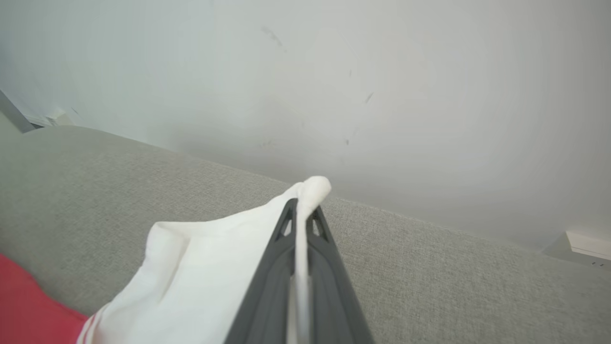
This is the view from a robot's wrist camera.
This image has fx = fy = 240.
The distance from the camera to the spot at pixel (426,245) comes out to 170 millimetres.
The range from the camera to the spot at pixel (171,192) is 239 millimetres.
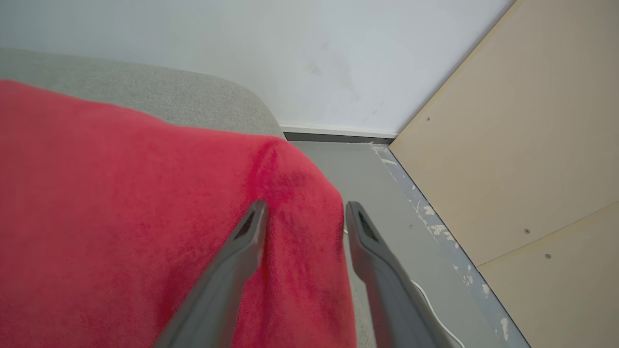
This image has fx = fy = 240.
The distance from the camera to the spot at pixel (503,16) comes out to 440 millimetres.
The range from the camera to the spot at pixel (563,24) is 378 millimetres.
